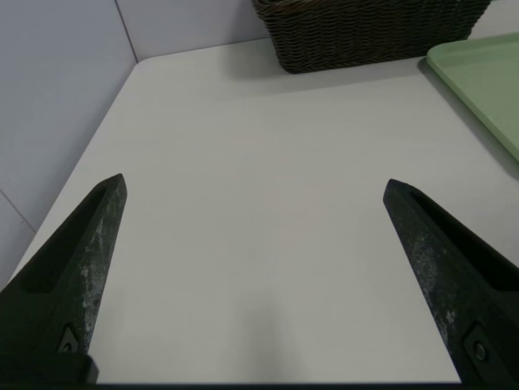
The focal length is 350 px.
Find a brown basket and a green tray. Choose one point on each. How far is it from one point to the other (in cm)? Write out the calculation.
Brown basket: at (332, 34), depth: about 42.1 cm
Green tray: at (507, 72), depth: about 38.0 cm
Offset in the image plane: about 19.1 cm
Depth offset = 42.1 - 38.0 = 4.1 cm
Total distance = sqrt(offset in the image plane^2 + depth offset^2) = sqrt(19.1^2 + 4.1^2) = 19.5 cm
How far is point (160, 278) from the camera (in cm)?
26.6
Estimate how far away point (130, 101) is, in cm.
51.0
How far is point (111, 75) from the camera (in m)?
0.548
